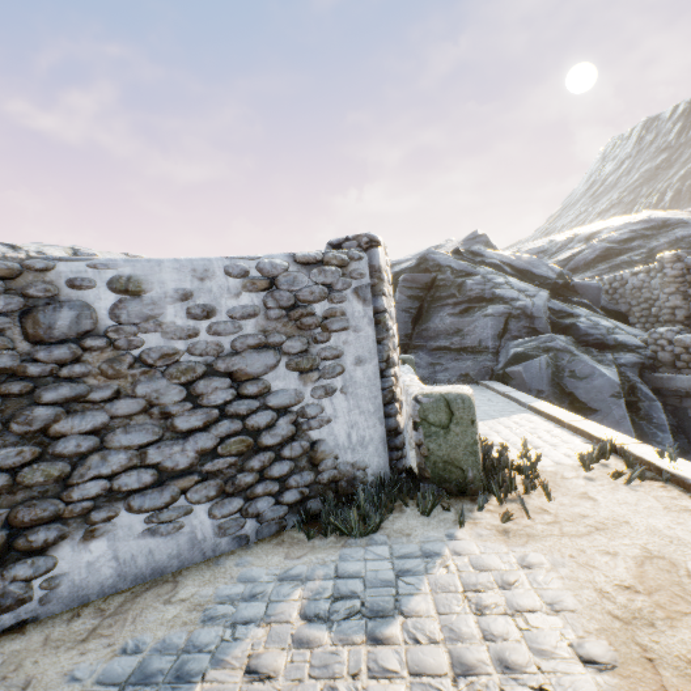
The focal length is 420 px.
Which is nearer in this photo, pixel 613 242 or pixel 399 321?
pixel 399 321

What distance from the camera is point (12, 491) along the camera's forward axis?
3262 mm

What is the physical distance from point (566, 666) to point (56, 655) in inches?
131

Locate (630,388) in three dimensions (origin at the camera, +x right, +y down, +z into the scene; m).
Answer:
(7.54, 1.10, 11.59)

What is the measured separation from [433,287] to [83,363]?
1313cm

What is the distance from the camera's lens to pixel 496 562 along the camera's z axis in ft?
12.0

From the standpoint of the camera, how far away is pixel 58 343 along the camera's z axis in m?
3.44

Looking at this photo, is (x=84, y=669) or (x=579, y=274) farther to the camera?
(x=579, y=274)

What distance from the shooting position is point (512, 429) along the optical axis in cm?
755

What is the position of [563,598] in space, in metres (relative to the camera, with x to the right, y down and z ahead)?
(1.53, 1.78, 3.14)

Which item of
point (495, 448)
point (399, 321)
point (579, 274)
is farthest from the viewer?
point (579, 274)

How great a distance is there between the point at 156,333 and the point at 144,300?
32 cm

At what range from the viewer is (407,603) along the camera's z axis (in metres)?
3.21

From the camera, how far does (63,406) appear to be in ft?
11.3

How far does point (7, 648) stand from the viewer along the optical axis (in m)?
3.05

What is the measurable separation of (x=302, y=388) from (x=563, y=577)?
110 inches

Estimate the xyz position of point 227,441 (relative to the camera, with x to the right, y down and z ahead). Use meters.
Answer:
(-1.19, 0.95, 4.19)

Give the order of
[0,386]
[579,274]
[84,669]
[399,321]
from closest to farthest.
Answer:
[84,669]
[0,386]
[399,321]
[579,274]

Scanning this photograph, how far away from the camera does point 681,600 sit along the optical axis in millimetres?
3036

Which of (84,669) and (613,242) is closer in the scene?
(84,669)

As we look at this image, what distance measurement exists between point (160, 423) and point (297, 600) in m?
1.91

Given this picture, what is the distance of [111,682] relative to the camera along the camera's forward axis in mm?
2678

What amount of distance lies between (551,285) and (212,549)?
13.7 meters
